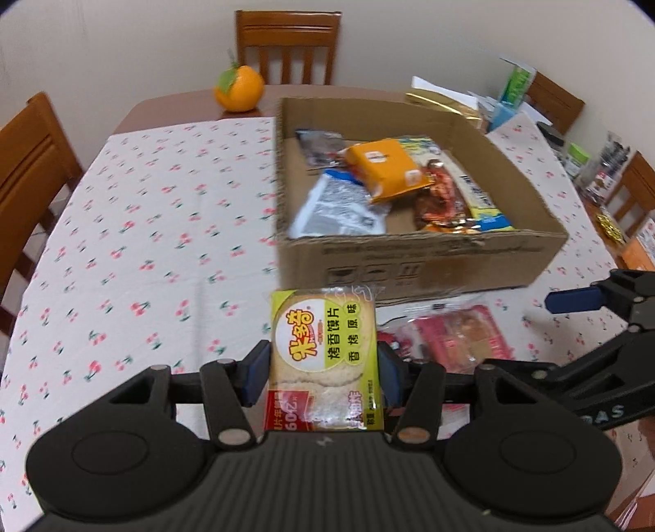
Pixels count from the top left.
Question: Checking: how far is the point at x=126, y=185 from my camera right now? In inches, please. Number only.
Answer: 11.7

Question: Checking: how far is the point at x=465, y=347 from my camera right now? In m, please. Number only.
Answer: 0.189

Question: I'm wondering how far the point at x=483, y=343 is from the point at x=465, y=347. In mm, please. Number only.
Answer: 16

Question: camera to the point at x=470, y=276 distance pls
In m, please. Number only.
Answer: 0.224

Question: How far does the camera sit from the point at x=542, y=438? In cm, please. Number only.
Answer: 4.9

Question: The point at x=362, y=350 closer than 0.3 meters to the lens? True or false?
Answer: true

